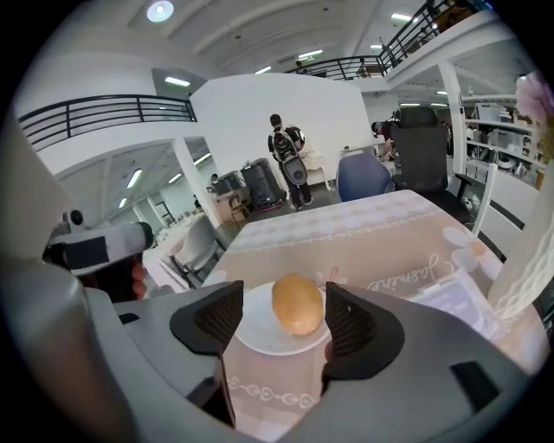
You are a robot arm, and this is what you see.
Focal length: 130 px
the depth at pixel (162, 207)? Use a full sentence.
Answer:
Pixel (162, 207) is at a depth of 5082 millimetres.
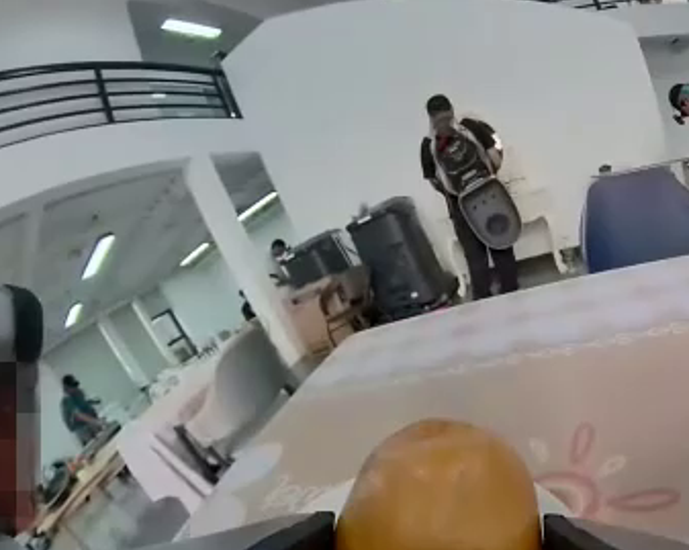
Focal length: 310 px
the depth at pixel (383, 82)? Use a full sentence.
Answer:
Pixel (383, 82) is at a depth of 2810 millimetres.
